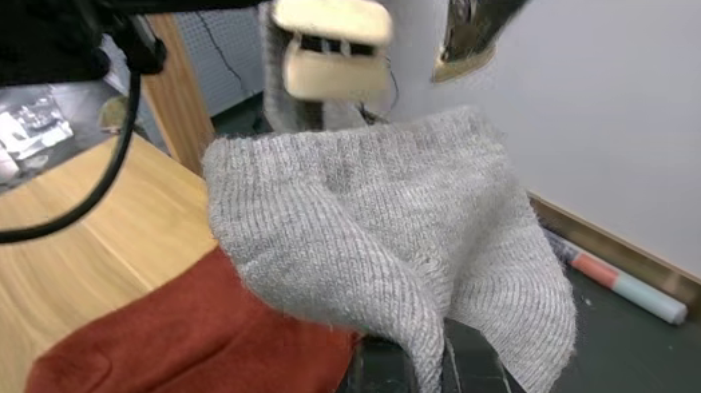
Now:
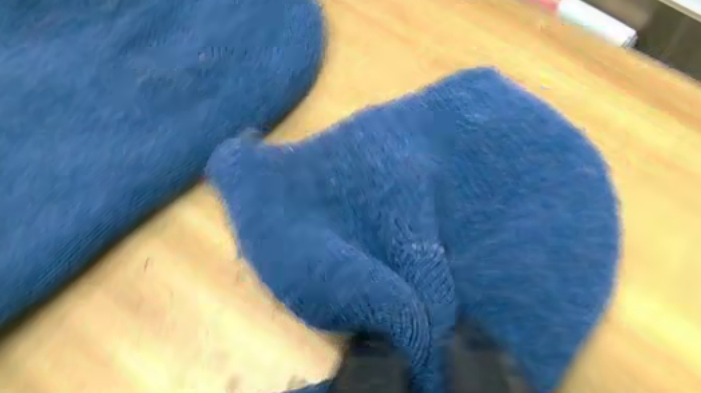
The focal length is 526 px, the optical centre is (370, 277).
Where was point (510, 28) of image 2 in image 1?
out of view
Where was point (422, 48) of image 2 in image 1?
out of view
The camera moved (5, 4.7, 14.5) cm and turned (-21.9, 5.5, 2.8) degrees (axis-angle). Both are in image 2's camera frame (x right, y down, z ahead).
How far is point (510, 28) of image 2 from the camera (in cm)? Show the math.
In image 1: out of view, so can't triangulate
Estimated depth ≈ 13.8 cm
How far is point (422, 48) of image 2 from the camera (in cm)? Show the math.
In image 1: out of view, so can't triangulate
Estimated depth ≈ 13.7 cm
